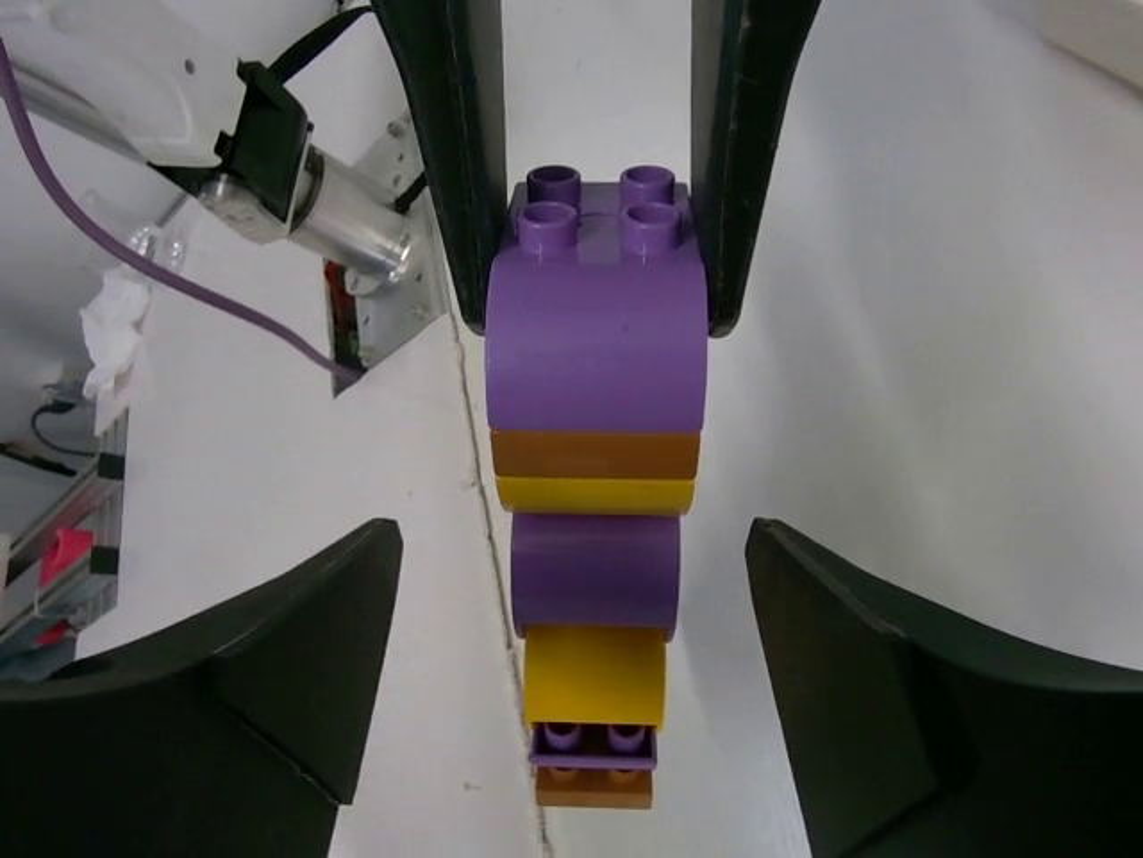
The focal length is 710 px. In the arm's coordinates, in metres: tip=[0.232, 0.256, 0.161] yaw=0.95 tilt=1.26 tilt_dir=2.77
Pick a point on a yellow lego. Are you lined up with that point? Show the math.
Yellow lego: at (590, 674)
Where the gripper would land if it went straight down: (838, 599)
Gap right in the image ~ 0.000 m
Gap up in the image ~ -0.028 m
Image right, in the arm's axes = (cos(yaw), sin(yaw)) = (cos(0.95), sin(0.95)) = (0.582, 0.813)
Image up, in the arm's axes = (-sin(yaw), cos(yaw)) = (-0.813, 0.582)
Move = gap right * image right + gap up * image up = 0.000 * (0.582, 0.813) + (-0.028) * (-0.813, 0.582) = (0.023, -0.016) m
Goal = tip + move = (0.232, 0.256) + (0.023, -0.016) = (0.255, 0.240) m
Distance to move = sqrt(0.023**2 + (-0.016)**2) = 0.028 m
Lined up (within 0.02 m)? 0.028 >= 0.02, so no
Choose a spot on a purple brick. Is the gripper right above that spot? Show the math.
Purple brick: at (584, 571)
Where the gripper would land if it went straight down: (838, 599)
Gap right in the image ~ 0.015 m, ignoring height (the point only appears left of the landing spot because of the viewpoint)
Gap up in the image ~ -0.010 m, ignoring height (the point only appears above the landing spot because of the viewpoint)
Image right, in the arm's axes = (cos(yaw), sin(yaw)) = (cos(0.95), sin(0.95)) = (0.582, 0.813)
Image up, in the arm's axes = (-sin(yaw), cos(yaw)) = (-0.813, 0.582)
Move = gap right * image right + gap up * image up = 0.015 * (0.582, 0.813) + (-0.010) * (-0.813, 0.582) = (0.017, 0.006) m
Goal = tip + move = (0.232, 0.256) + (0.017, 0.006) = (0.249, 0.262) m
Distance to move = sqrt(0.017**2 + 0.006**2) = 0.018 m
Lined up (within 0.02 m)? 0.018 < 0.02, so yes
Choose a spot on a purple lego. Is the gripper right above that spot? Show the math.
Purple lego: at (629, 749)
Where the gripper would land if it went straight down: (838, 599)
Gap right in the image ~ -0.004 m
Gap up in the image ~ -0.044 m
Image right, in the arm's axes = (cos(yaw), sin(yaw)) = (cos(0.95), sin(0.95)) = (0.582, 0.813)
Image up, in the arm's axes = (-sin(yaw), cos(yaw)) = (-0.813, 0.582)
Move = gap right * image right + gap up * image up = -0.004 * (0.582, 0.813) + (-0.044) * (-0.813, 0.582) = (0.033, -0.029) m
Goal = tip + move = (0.232, 0.256) + (0.033, -0.029) = (0.265, 0.227) m
Distance to move = sqrt(0.033**2 + (-0.029)**2) = 0.044 m
Lined up (within 0.02 m)? 0.044 >= 0.02, so no
